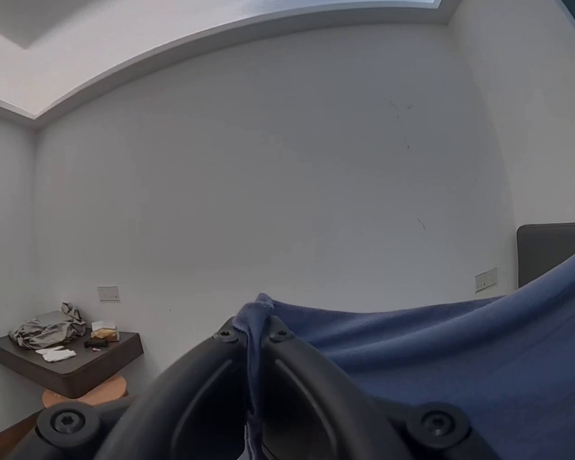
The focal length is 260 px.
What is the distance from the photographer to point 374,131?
121.2 cm

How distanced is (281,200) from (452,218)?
910 mm

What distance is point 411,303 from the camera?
1210 millimetres

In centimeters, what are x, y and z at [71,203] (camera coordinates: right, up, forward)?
(-144.7, 15.4, 131.6)

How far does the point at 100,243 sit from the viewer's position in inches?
51.39

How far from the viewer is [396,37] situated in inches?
47.00

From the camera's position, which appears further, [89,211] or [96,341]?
[89,211]

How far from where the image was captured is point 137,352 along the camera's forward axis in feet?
4.055

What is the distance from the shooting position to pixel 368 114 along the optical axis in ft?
3.977

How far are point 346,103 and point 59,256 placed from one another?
6.937 feet

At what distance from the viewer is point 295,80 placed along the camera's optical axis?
4.035ft

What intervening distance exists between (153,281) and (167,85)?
1.176 meters

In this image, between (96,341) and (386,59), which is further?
(386,59)

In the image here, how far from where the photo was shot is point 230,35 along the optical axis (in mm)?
1152

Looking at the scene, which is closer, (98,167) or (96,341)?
(96,341)

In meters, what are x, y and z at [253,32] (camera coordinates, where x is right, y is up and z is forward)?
(-0.161, 1.122, 1.166)

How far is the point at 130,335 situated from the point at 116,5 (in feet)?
7.742

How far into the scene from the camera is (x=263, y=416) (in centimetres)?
9.1

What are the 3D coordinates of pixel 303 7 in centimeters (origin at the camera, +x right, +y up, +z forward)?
(13.4, 122.8, 107.4)

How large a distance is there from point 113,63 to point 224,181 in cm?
117.6

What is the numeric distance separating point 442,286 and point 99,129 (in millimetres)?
2279
